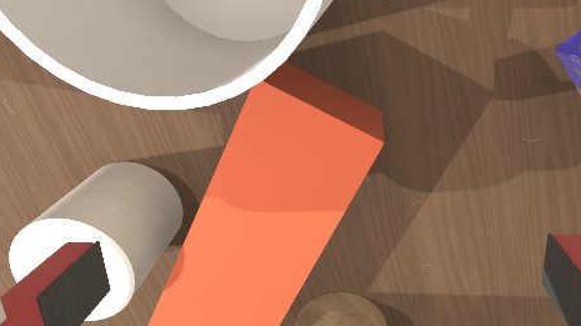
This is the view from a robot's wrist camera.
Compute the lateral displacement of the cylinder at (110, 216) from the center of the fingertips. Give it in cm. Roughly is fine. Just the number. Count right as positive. -8
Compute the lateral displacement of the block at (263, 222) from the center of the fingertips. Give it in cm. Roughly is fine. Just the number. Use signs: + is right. -3
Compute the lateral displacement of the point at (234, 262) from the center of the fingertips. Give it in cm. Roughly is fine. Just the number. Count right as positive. -4
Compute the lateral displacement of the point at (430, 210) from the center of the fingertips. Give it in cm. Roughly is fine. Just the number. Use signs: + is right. +4
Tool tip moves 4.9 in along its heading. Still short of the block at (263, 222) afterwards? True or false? false
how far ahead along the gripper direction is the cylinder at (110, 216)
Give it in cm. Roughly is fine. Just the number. 6
